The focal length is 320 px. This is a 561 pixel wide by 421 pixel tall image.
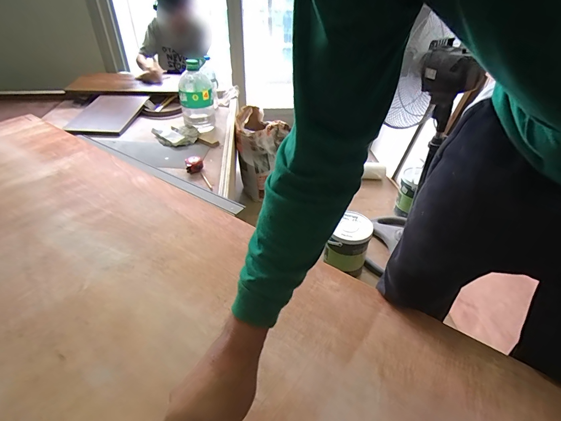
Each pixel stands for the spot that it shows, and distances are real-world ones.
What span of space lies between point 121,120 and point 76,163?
0.459 metres

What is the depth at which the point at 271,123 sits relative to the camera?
5.167 feet

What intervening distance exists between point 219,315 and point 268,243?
14.07 inches

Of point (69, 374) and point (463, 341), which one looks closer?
point (69, 374)

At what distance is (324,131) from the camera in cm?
30.4

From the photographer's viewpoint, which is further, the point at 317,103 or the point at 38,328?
the point at 38,328

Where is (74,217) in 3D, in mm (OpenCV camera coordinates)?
(-587, 19, 910)

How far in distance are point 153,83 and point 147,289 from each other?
5.215 ft

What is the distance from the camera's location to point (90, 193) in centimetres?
101.9

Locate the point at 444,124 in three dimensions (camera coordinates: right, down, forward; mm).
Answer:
(546, -287, 1064)

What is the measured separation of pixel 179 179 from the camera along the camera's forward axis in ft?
3.801

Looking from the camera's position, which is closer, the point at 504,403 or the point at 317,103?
the point at 317,103

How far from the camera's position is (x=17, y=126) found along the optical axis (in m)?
1.472

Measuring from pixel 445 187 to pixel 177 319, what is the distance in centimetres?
56.2

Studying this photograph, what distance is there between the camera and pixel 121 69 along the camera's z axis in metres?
2.260

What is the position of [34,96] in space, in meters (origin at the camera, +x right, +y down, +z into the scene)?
(-1.410, -0.655, 1.827)

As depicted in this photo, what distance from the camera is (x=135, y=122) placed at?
1.577 m

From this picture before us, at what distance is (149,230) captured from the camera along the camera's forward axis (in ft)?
2.835

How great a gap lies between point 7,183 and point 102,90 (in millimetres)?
950

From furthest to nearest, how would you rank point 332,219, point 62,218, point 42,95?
1. point 42,95
2. point 62,218
3. point 332,219

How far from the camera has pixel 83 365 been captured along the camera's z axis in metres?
0.567

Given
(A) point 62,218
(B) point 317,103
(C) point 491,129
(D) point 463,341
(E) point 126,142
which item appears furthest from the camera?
(E) point 126,142

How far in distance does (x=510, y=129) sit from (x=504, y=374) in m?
0.414
